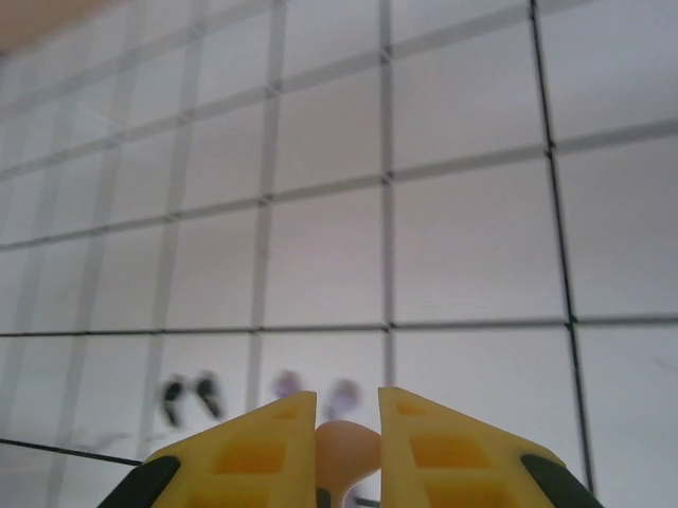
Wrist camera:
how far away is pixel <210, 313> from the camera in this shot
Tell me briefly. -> About 32.3 centimetres from the camera.
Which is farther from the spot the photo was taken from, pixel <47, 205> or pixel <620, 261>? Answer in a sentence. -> Pixel <47, 205> is the more distant one.
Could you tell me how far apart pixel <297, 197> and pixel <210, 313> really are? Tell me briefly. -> Best guess: 11.2 centimetres.
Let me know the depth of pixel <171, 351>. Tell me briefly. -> 33.1 centimetres or so.
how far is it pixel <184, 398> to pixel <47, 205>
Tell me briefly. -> Looks like 30.6 centimetres.
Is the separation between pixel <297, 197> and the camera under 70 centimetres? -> Yes.
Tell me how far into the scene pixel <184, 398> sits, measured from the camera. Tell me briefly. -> Maybe 31.2 centimetres.
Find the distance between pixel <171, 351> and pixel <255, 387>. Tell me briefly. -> ~8.8 centimetres
